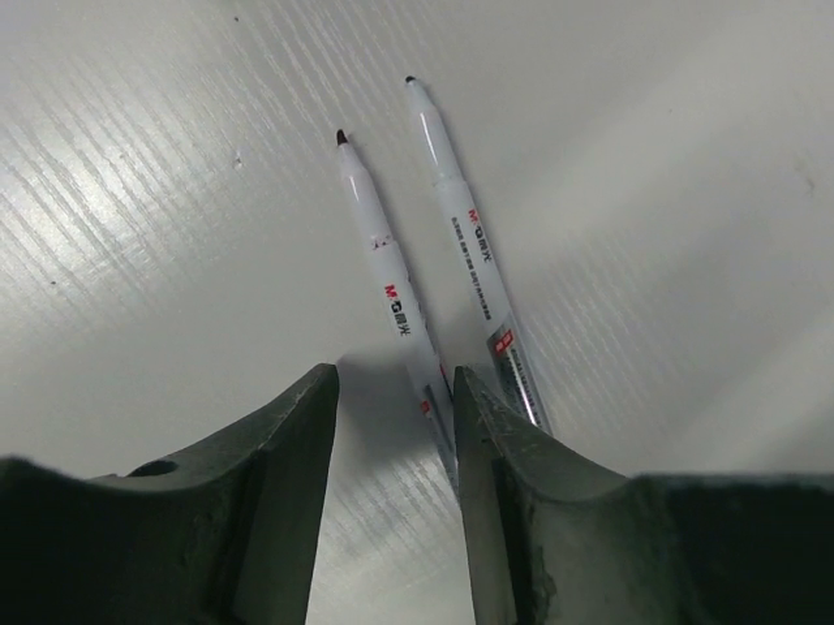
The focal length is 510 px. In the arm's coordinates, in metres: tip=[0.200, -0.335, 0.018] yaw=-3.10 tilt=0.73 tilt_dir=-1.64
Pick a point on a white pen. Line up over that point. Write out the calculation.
White pen: pixel (452, 192)
Going straight down, the gripper lands at: (418, 376)
Error right in the image ≈ 0.009 m
Error up in the image ≈ 0.054 m
Image right, in the arm's axes = (cos(yaw), sin(yaw)) = (cos(-3.10), sin(-3.10)) = (-0.999, -0.042)
Image up, in the arm's axes = (-sin(yaw), cos(yaw)) = (0.042, -0.999)
Move = error right × image right + error up × image up = 0.009 × (-0.999, -0.042) + 0.054 × (0.042, -0.999) = (-0.007, -0.054) m
New position = tip + move = (0.200, -0.335) + (-0.007, -0.054) = (0.193, -0.389) m
Distance to move = √((-0.007)² + (-0.054)²) = 0.054 m
Lined up before moving (within 0.02 m)? 0.054 ≥ 0.02, so no
